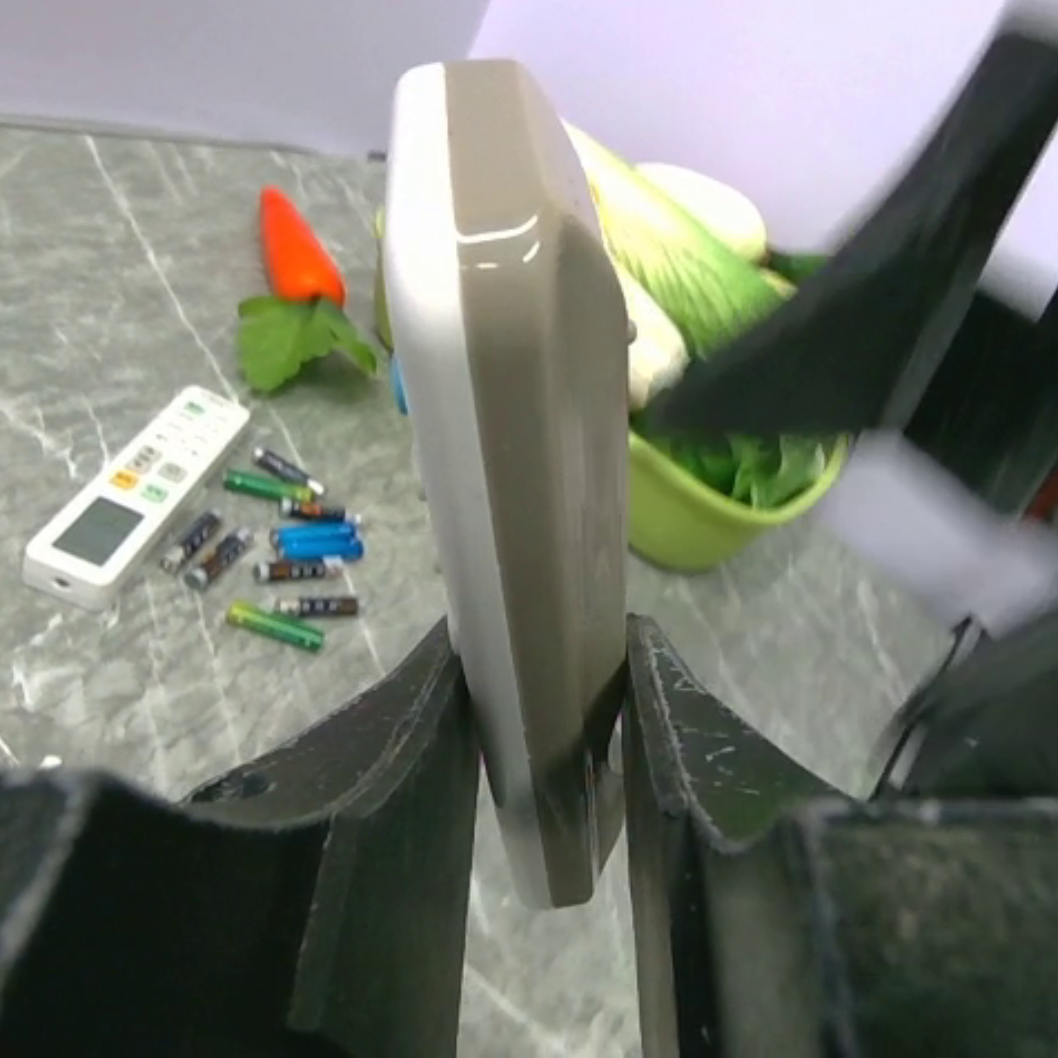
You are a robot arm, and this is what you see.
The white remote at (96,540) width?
~3.9 cm

